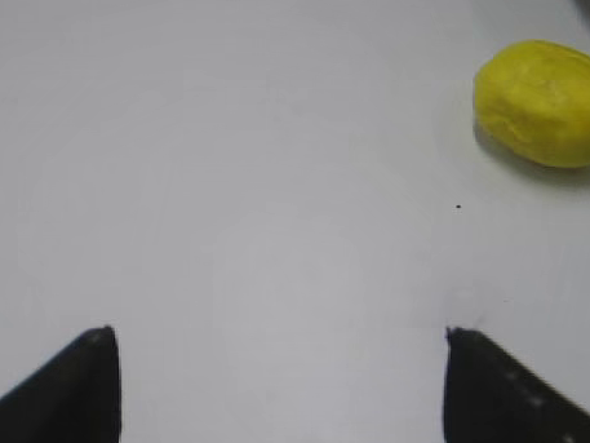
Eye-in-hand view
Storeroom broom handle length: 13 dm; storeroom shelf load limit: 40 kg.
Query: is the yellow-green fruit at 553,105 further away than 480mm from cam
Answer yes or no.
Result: no
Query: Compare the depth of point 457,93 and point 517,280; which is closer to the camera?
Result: point 517,280
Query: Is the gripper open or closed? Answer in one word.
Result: Open
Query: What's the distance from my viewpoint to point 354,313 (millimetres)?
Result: 346mm
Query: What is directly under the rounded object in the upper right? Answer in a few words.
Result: A pale, plain surface
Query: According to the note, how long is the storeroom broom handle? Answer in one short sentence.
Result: The storeroom broom handle is 13 dm long.
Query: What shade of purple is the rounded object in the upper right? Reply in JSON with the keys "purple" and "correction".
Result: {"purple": false, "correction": "The rounded object in the upper right is yellow, not purple."}
